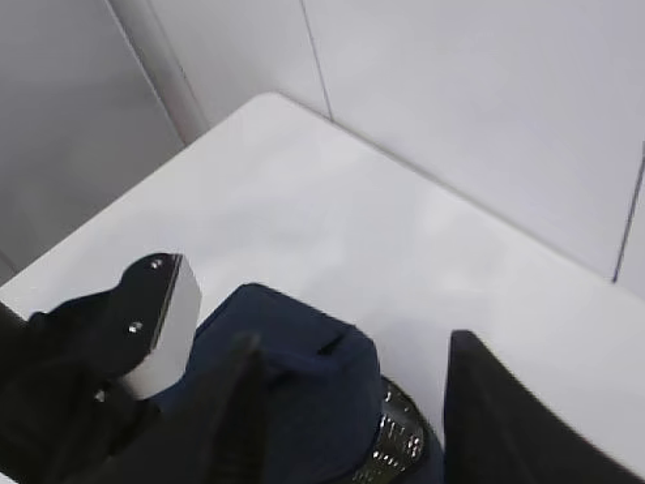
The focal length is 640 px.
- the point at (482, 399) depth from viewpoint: 9.1cm.
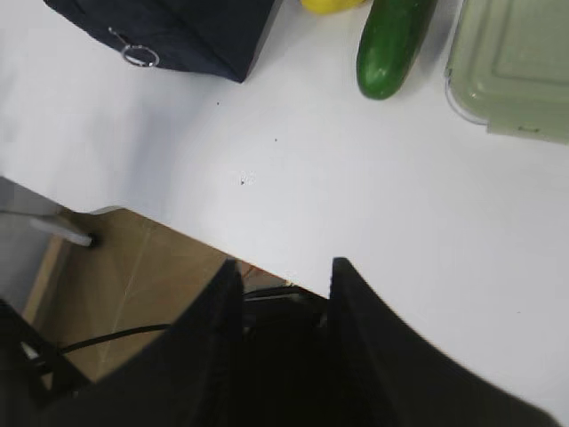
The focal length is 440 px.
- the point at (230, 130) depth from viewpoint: 40.9cm.
